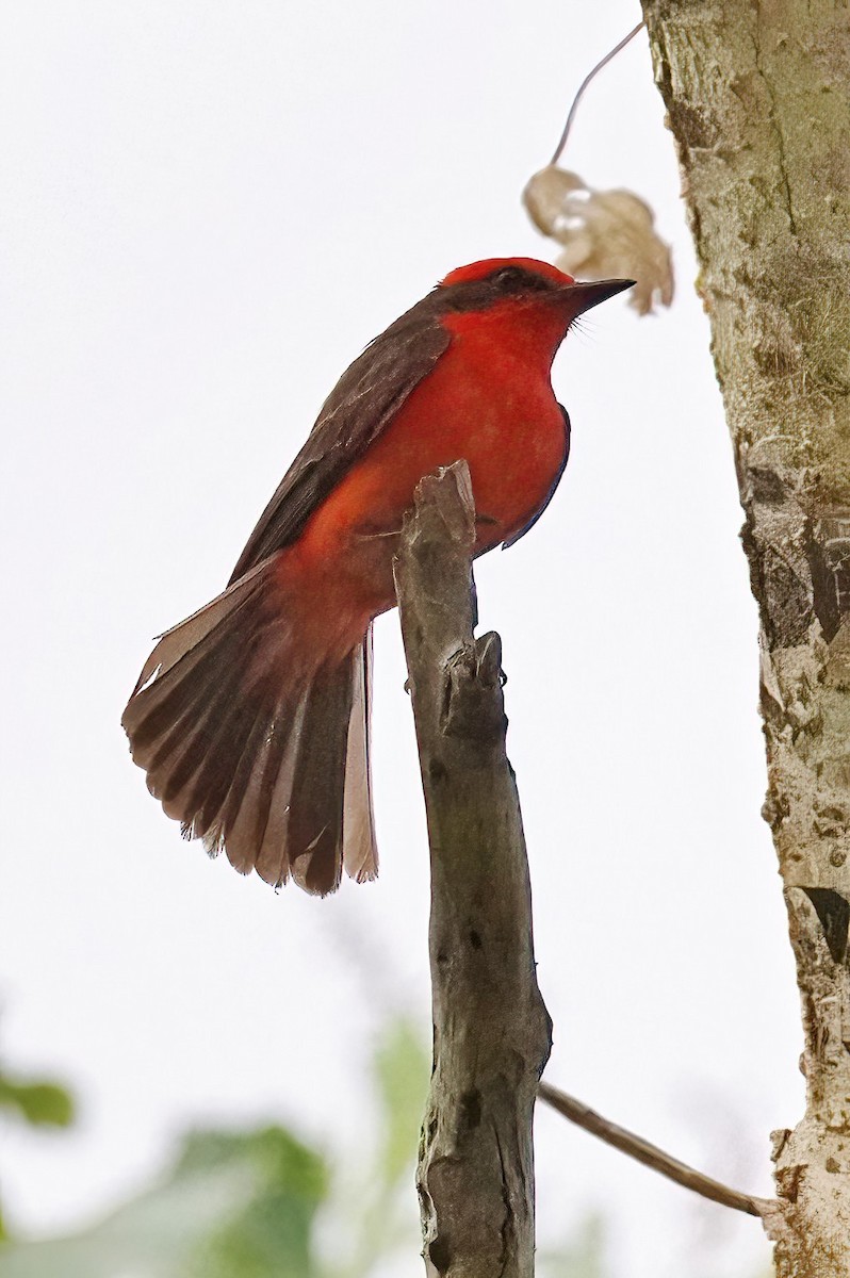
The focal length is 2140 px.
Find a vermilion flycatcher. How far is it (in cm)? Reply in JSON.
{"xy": [331, 570], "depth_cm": 42.2}
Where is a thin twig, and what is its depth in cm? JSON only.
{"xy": [652, 1154], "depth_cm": 37.2}
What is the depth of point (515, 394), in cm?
41.6
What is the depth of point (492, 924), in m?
0.328
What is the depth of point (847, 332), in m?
0.401
